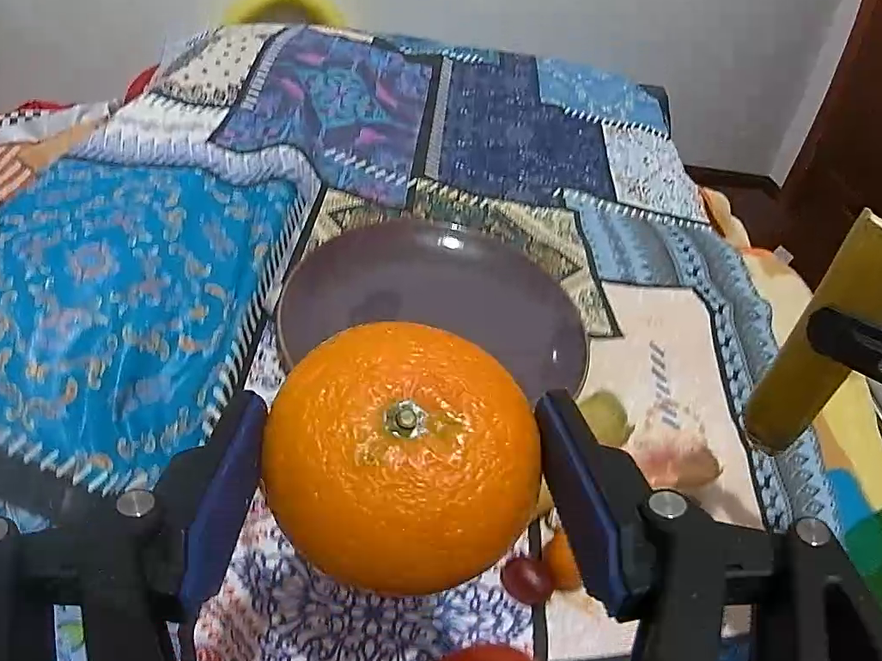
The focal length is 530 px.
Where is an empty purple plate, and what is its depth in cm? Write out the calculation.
Location: (472, 295)
Edges: (285, 286), (582, 323)
Apparent size = √((582 − 285)² + (323 − 286)²) = 299 px
Real size ≈ 19.5 cm
Distance from the camera = focal length × real size / apparent size = 530 × 19.5 / 299 = 34.6 cm
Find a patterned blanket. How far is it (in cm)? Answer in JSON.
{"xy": [103, 295], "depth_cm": 27.1}
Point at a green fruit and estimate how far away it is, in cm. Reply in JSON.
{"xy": [605, 420], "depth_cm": 24.3}
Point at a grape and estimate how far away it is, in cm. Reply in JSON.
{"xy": [528, 579], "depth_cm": 20.8}
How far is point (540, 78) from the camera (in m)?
0.642
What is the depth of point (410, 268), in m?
0.371
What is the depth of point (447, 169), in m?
0.512
